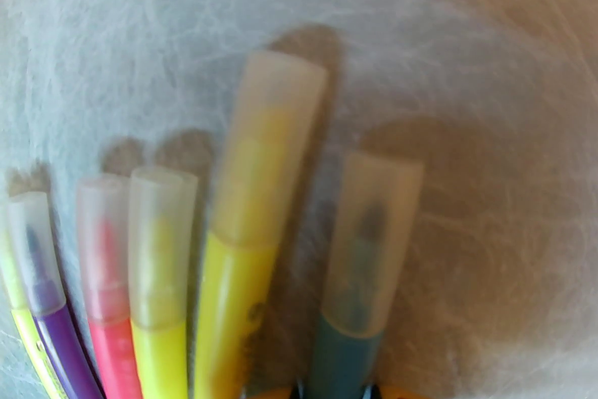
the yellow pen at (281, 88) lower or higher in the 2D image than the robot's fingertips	Higher.
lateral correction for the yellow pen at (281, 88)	Left.
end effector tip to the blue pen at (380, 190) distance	6cm.
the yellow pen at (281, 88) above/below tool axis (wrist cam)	8cm up.
